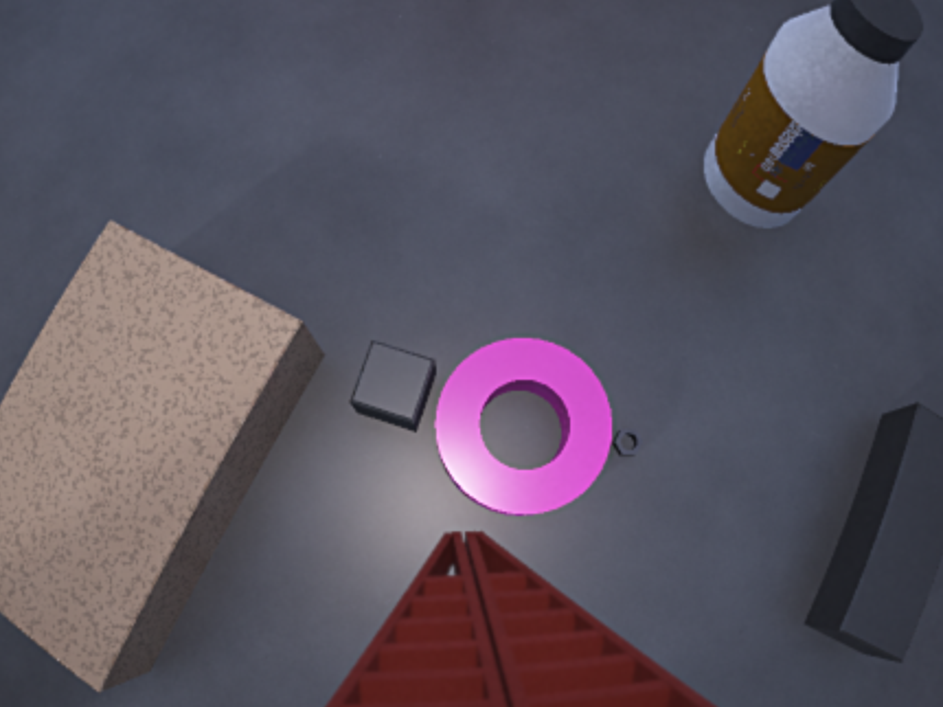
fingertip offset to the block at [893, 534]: right 0.173 m, down 0.047 m and forward 0.078 m
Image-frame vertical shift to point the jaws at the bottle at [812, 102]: up
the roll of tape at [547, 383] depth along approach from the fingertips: 0.122 m
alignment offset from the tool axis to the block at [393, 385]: left 0.012 m and up 0.003 m
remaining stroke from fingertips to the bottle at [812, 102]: 0.090 m
